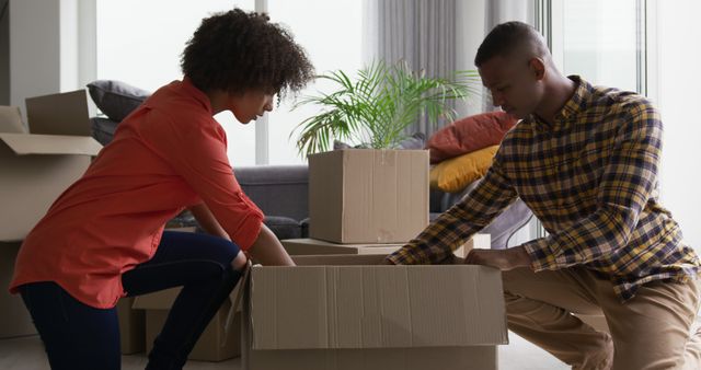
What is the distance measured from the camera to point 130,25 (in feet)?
18.8

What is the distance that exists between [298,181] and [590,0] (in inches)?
69.9

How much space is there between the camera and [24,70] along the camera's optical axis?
470 centimetres

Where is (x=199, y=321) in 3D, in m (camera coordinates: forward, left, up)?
(1.69, 0.31, -0.28)

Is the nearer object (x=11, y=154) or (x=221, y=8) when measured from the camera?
(x=11, y=154)

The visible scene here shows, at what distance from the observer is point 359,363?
3.88ft

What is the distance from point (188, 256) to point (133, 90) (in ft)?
7.08

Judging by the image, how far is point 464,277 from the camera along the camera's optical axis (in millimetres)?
1185

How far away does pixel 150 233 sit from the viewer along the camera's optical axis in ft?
4.82

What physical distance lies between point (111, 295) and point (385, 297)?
51 centimetres

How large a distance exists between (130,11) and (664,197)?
3857 millimetres

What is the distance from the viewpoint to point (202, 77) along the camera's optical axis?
1526 mm

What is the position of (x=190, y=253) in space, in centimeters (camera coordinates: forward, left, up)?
(164, 32, -14)

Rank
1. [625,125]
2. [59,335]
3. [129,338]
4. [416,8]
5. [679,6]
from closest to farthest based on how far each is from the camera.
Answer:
1. [59,335]
2. [625,125]
3. [129,338]
4. [679,6]
5. [416,8]

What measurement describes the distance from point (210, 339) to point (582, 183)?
1402 millimetres

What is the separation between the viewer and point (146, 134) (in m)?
1.45

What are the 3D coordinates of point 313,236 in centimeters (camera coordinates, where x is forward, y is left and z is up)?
(271, 12, -17)

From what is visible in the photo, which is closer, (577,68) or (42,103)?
(42,103)

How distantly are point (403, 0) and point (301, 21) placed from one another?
81 cm

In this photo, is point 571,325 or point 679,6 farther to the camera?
point 679,6

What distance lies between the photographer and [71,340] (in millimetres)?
1334

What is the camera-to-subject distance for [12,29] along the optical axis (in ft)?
15.3

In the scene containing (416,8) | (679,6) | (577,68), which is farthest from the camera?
(416,8)
